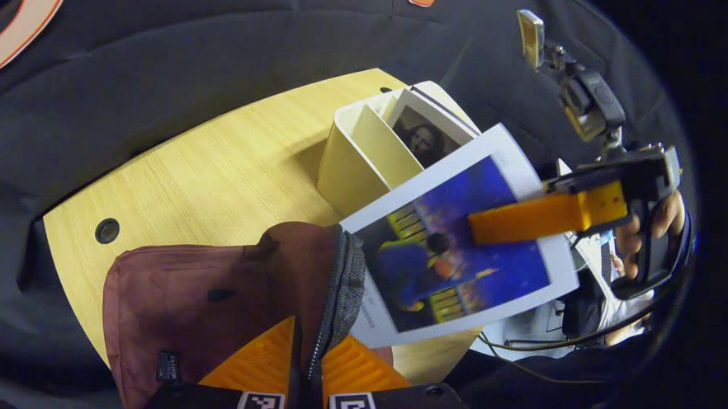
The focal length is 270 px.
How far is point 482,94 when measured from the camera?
43.72 inches

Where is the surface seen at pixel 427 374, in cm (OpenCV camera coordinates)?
(14.2, 34.8, 38.7)

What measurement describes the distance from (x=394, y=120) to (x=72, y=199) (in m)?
0.708

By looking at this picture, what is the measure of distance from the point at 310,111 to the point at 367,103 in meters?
0.285

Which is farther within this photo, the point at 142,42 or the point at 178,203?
the point at 178,203

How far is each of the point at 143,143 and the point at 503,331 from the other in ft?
6.802

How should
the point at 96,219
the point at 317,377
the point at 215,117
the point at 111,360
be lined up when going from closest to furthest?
the point at 317,377 → the point at 111,360 → the point at 96,219 → the point at 215,117

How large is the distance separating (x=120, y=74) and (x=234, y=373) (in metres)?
0.445

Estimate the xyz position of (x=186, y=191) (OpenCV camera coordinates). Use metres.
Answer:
(-0.337, -0.033, 0.423)

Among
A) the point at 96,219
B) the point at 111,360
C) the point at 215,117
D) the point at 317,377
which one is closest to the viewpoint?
the point at 317,377

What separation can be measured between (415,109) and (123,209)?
0.588m

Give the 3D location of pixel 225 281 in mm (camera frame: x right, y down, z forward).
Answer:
(-185, 121, 310)

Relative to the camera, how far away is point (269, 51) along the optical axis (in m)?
0.426

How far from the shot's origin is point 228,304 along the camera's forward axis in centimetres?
29.4

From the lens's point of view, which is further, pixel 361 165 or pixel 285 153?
pixel 285 153

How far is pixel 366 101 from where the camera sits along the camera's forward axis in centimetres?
42.5

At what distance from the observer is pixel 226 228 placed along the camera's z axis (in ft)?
1.355

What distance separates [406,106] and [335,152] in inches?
6.31

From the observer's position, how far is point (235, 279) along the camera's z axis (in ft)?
1.039

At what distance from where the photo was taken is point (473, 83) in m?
1.101

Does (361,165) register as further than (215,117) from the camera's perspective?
No

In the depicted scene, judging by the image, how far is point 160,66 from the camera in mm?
267

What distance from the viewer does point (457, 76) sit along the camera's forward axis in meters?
1.134
